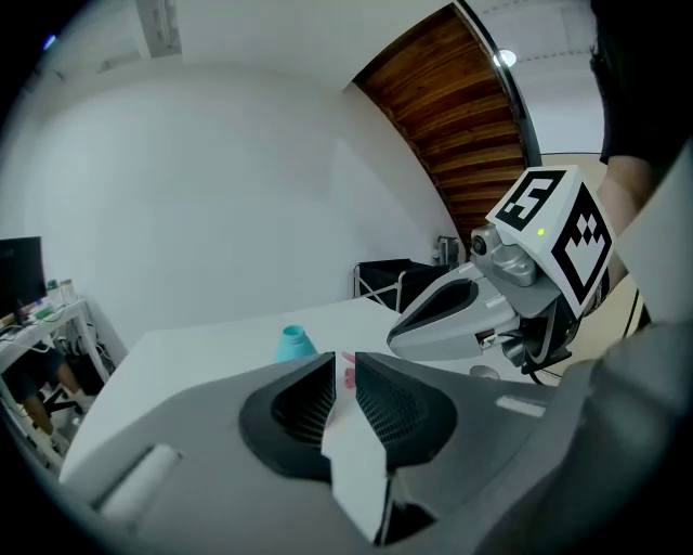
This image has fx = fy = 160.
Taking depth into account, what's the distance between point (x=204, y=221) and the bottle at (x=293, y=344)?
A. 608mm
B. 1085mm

B

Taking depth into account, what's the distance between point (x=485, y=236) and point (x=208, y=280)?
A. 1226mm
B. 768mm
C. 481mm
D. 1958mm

A

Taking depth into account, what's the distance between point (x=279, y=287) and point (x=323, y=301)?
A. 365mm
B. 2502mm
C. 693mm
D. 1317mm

A

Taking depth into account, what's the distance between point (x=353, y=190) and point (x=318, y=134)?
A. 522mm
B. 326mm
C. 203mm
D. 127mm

A

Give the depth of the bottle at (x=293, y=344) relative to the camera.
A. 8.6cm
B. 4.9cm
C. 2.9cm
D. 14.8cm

D

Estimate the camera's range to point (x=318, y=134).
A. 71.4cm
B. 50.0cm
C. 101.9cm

C

